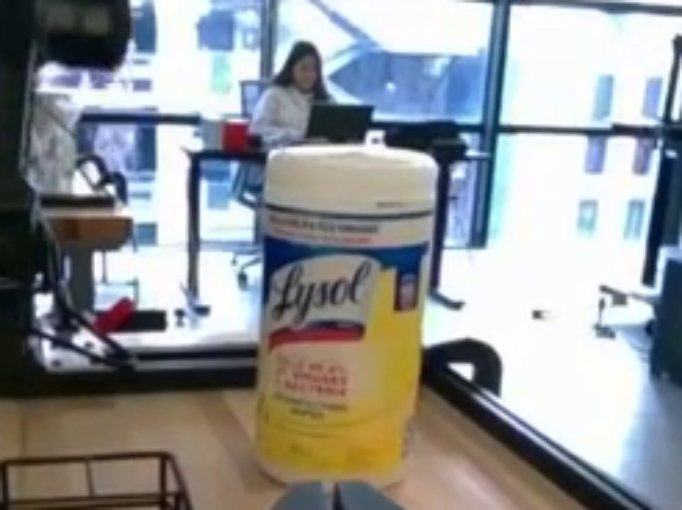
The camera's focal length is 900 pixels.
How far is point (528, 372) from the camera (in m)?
3.320
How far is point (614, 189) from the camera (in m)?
4.452
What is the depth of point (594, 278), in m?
4.205
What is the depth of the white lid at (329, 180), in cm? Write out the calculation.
True size ≈ 9.8 cm
Opposite edges: (267, 180), (433, 180)
Size in the image = 433 − 267 = 166 px
Distance = focal length × true size ÷ size in the image = 900 × 9.8 ÷ 166 = 53.1 cm
